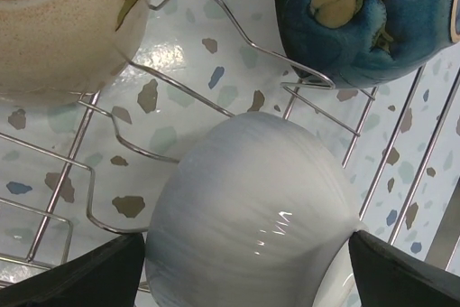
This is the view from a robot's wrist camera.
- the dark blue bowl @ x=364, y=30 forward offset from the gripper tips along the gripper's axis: 7.1 centimetres
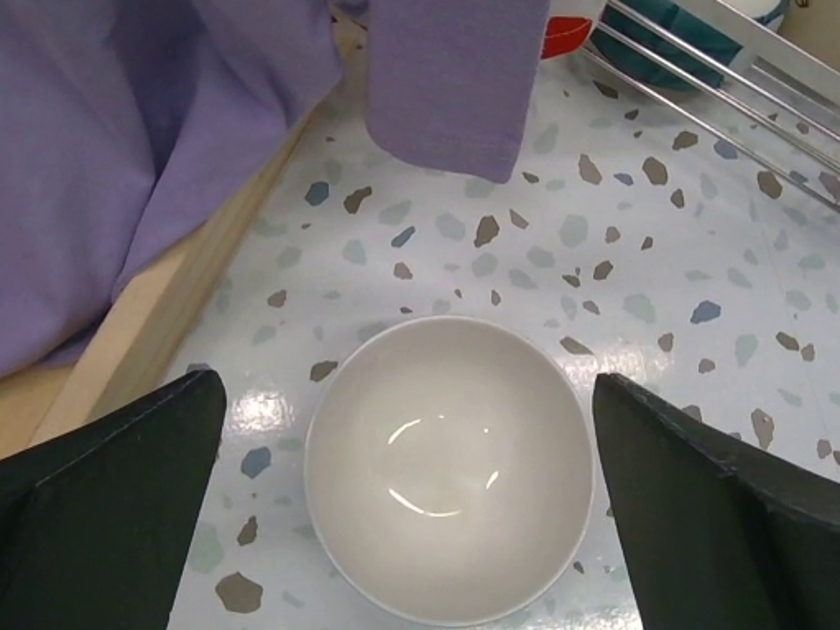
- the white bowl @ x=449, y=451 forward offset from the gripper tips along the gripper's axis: 6.9 centimetres
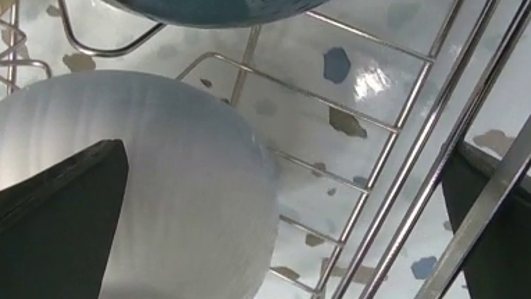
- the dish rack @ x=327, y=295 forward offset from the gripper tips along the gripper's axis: 1.5 centimetres
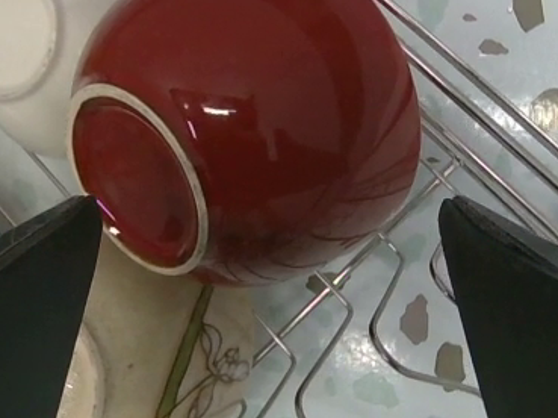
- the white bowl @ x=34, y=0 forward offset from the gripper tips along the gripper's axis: 10.0 centimetres
